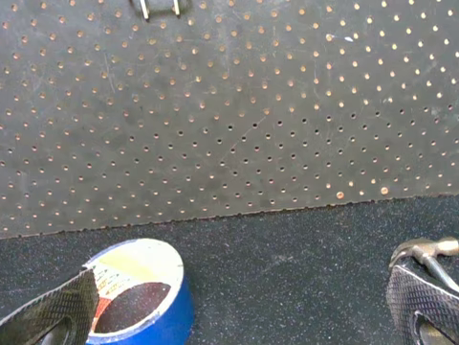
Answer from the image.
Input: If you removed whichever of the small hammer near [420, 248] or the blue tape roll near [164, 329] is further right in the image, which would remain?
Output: the blue tape roll
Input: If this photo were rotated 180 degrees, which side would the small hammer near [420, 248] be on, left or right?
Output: left
